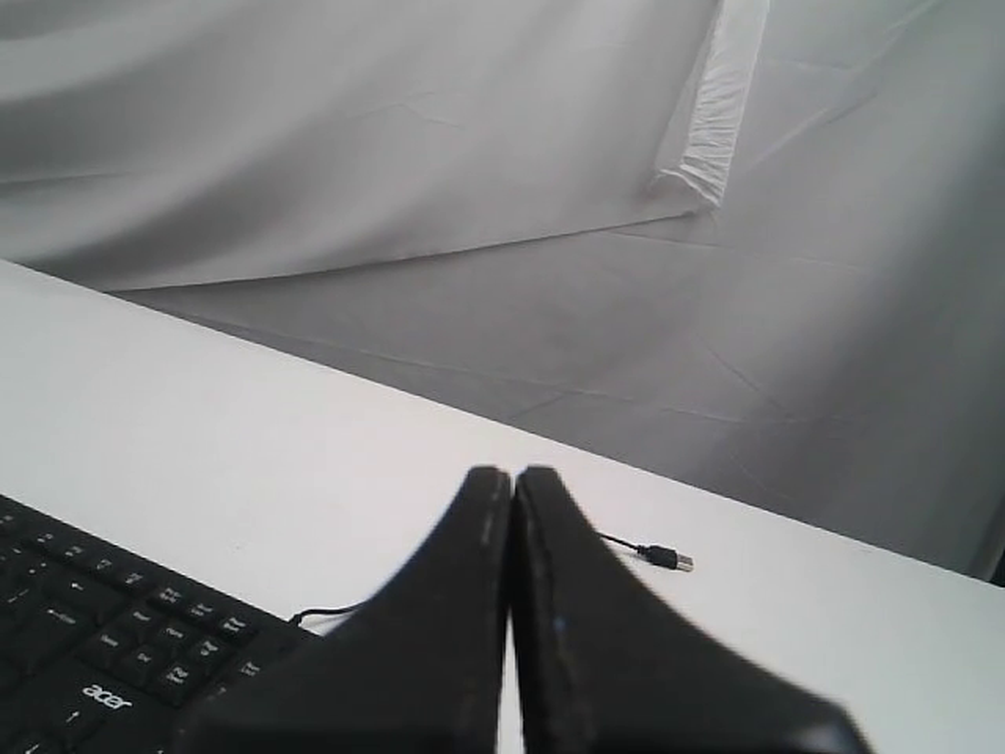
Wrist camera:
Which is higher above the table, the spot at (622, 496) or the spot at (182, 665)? spot at (182, 665)
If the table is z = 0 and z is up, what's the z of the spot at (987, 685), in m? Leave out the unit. 0.000
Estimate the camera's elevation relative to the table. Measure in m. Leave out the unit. 0.299
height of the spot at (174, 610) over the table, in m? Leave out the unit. 0.026
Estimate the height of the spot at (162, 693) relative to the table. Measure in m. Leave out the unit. 0.025
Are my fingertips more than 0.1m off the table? yep
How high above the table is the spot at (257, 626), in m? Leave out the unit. 0.024
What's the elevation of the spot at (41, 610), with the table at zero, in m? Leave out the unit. 0.025
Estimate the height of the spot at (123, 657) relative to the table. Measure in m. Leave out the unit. 0.024
